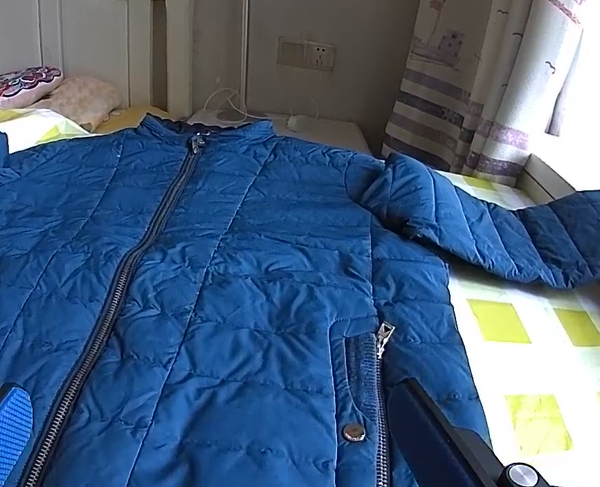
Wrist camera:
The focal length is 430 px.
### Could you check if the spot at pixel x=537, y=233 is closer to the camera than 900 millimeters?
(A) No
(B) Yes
B

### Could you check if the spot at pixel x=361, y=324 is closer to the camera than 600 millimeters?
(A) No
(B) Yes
B

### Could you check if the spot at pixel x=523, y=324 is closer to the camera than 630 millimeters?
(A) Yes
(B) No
A

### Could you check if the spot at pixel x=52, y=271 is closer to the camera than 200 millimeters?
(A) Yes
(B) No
B

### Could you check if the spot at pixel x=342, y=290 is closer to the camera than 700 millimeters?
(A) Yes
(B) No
A

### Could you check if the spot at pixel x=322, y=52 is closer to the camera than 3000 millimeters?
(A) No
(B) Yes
B

